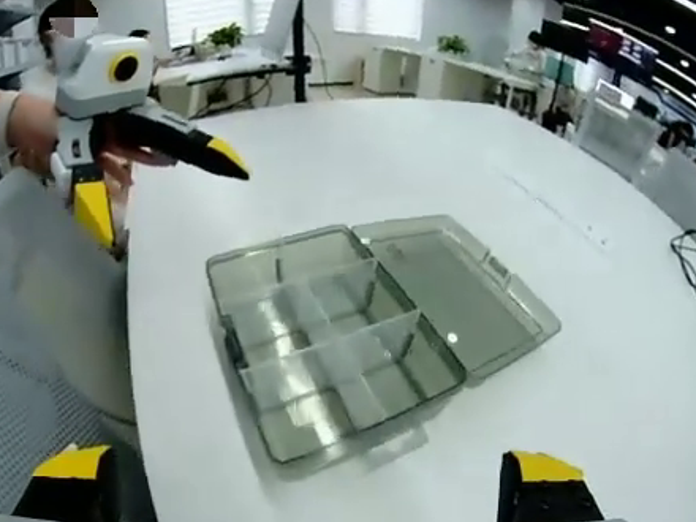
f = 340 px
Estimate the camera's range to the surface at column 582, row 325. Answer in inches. 10.7 in
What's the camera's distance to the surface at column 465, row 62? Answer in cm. 323.5 cm
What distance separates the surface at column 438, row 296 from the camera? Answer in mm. 246 mm
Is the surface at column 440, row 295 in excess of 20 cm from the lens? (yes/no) yes
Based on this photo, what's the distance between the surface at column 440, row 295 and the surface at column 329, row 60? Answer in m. 5.055 m
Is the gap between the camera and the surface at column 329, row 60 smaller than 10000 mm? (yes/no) yes
